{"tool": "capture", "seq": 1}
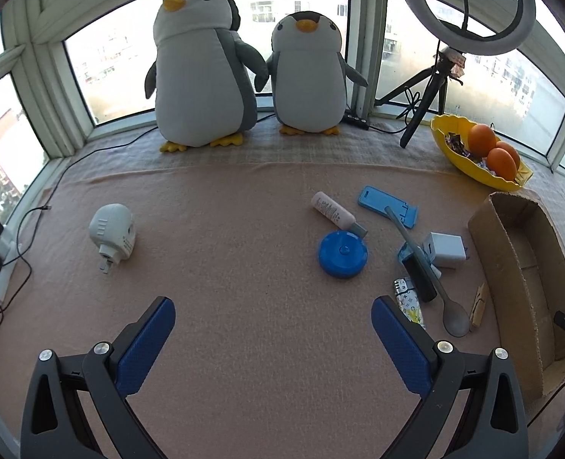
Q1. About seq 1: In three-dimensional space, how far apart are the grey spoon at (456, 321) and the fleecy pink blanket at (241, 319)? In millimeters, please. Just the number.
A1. 219

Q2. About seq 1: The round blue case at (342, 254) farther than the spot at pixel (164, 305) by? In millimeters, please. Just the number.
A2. 124

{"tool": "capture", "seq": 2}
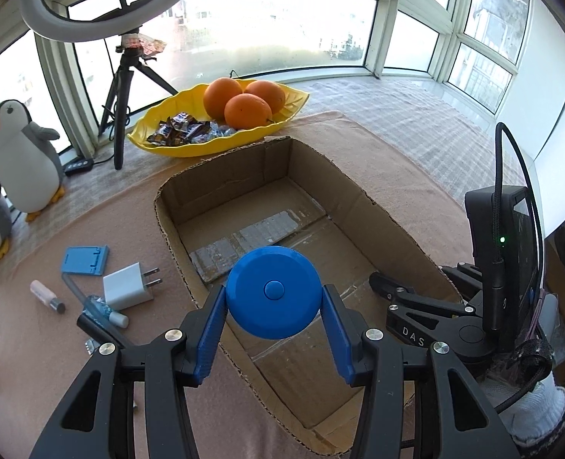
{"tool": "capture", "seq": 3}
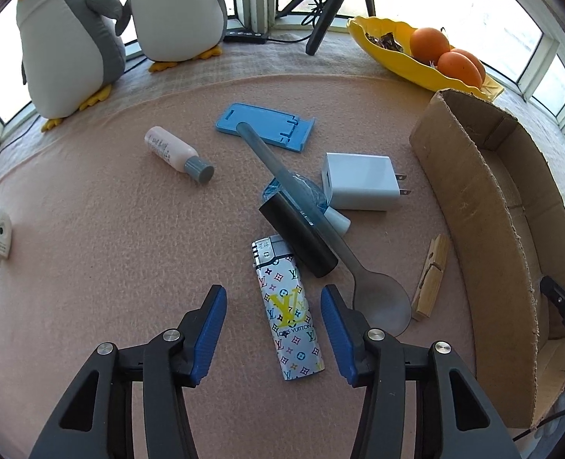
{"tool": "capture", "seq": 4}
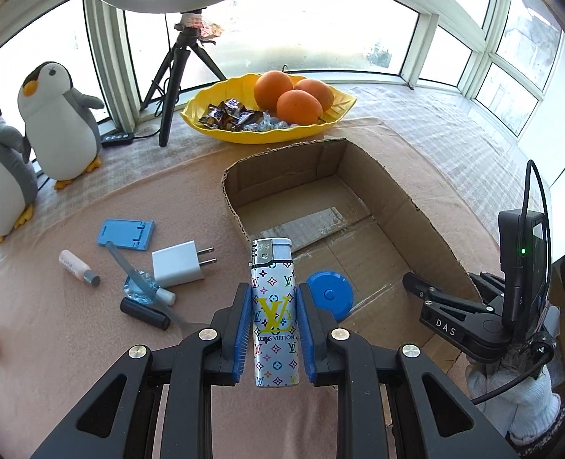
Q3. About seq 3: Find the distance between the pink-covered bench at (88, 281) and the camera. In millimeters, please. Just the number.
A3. 123

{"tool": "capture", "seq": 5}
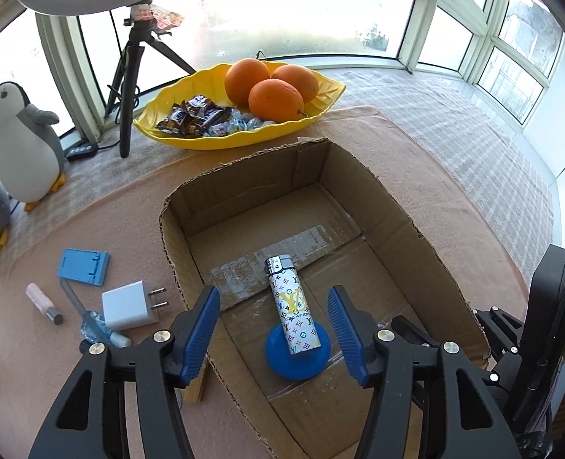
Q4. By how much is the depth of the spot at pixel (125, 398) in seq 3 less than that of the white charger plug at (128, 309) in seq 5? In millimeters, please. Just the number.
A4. 104

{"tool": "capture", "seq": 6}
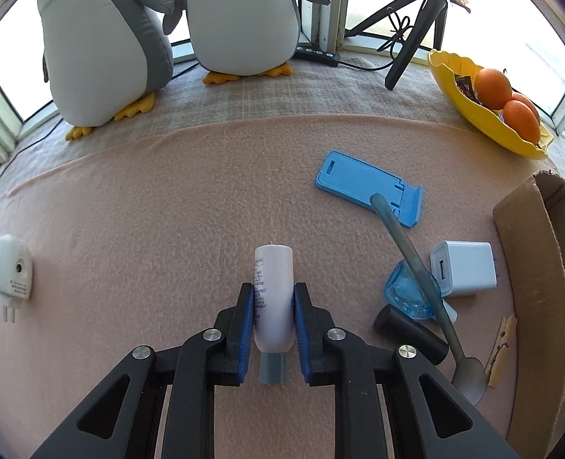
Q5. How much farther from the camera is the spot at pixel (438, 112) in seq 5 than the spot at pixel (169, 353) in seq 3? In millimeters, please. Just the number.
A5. 371

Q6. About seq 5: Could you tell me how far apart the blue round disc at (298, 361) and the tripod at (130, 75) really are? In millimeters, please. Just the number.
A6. 358

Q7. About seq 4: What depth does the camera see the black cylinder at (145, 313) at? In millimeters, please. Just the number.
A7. 174

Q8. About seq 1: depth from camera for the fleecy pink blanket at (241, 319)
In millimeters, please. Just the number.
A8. 194

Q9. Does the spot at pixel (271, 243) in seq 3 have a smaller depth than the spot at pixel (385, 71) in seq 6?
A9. Yes.

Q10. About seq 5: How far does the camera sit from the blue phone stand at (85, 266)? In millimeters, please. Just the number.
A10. 179

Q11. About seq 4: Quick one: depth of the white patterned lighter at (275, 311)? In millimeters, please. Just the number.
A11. 107

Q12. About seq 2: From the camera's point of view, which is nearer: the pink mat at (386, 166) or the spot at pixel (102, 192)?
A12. spot at pixel (102, 192)

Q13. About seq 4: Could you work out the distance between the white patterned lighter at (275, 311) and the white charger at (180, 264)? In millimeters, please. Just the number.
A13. 129

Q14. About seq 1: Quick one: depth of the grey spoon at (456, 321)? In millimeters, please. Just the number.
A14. 179

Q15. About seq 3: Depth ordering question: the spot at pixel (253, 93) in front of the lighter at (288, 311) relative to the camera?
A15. No.

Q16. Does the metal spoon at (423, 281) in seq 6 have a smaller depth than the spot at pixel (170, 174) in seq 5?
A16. Yes.

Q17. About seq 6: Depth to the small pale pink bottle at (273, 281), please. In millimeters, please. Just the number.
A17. 111

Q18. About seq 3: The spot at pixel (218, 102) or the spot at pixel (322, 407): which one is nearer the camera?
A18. spot at pixel (322, 407)

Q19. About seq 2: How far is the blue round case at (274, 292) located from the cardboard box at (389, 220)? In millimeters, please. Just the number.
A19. 139

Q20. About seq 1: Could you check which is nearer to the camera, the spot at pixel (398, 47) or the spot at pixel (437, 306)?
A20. spot at pixel (437, 306)

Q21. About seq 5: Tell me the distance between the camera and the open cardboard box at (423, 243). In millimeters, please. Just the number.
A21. 162

